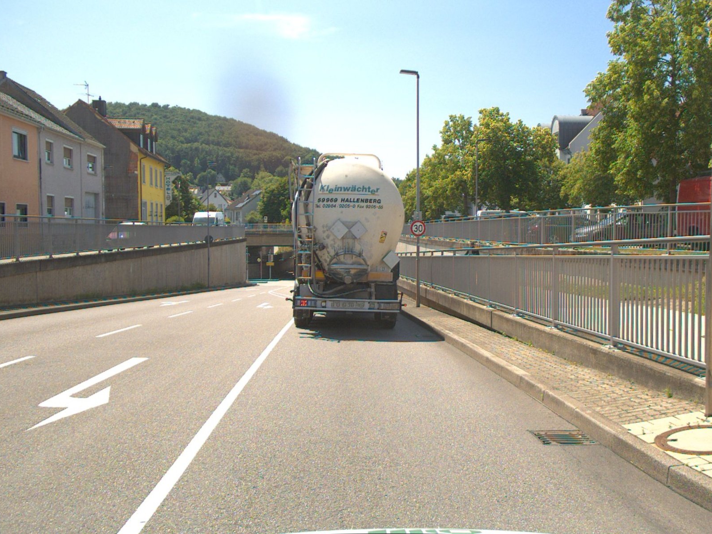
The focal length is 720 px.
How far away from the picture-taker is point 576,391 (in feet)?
25.2

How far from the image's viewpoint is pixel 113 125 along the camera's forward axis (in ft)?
215

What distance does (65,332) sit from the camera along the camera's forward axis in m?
15.6

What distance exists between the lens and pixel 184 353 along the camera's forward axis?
1203 centimetres

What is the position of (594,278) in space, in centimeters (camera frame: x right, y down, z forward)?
(327, 15, 974)

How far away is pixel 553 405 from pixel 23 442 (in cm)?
513

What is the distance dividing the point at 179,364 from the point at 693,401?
23.4 ft

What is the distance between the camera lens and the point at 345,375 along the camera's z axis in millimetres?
9821

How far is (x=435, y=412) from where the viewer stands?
24.3ft

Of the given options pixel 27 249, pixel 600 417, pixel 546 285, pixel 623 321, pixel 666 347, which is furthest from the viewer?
pixel 27 249

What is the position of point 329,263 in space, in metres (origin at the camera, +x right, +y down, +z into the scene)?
(-0.56, -0.08, 15.46)

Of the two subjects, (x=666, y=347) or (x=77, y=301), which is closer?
(x=666, y=347)

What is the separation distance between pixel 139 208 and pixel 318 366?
5698 centimetres

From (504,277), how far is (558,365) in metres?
5.34

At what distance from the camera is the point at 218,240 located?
2265 inches

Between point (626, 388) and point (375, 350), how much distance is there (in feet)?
19.1

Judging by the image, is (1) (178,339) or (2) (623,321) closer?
(2) (623,321)

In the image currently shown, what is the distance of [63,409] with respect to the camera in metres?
7.42

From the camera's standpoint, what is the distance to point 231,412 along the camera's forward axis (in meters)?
7.37

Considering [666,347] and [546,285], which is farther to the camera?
[546,285]

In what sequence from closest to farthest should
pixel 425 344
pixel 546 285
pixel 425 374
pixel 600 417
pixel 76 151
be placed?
pixel 600 417, pixel 425 374, pixel 546 285, pixel 425 344, pixel 76 151

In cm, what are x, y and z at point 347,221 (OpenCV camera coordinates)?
(-18, -91, 1524)

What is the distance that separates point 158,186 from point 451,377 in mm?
66937
